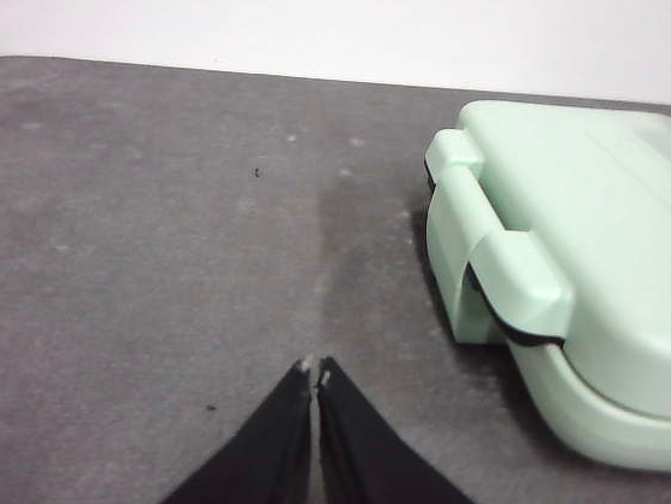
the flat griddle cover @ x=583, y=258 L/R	right
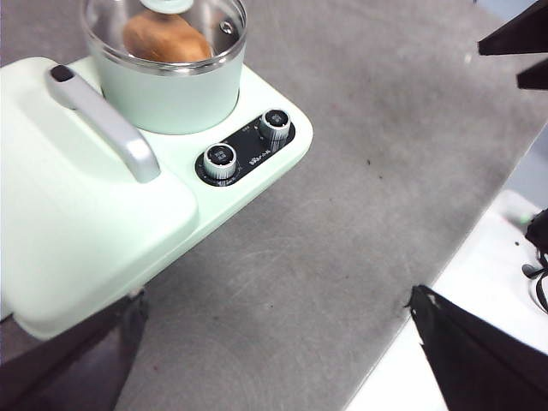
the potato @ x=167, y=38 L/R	left
